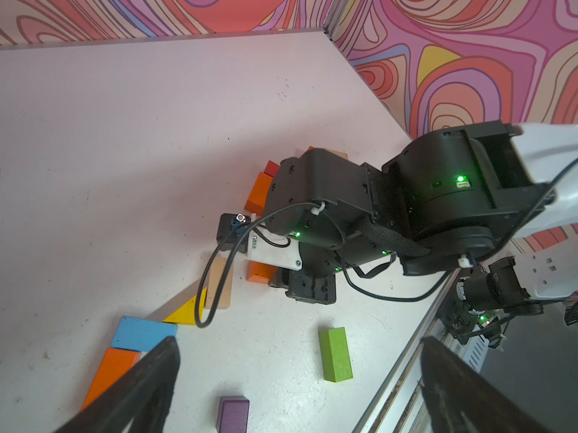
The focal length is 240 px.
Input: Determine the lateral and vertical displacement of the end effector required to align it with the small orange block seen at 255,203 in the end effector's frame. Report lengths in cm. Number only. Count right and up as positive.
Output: -6.4, -7.2
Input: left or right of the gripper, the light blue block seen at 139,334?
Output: left
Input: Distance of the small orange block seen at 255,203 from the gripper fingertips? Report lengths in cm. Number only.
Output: 30.0
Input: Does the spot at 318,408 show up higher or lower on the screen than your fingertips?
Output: lower
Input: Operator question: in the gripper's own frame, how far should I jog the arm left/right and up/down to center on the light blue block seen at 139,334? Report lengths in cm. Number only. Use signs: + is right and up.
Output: -16.9, -14.1
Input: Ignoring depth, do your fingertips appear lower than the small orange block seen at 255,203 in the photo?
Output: yes
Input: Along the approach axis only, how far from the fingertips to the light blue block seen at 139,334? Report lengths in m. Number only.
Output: 0.116
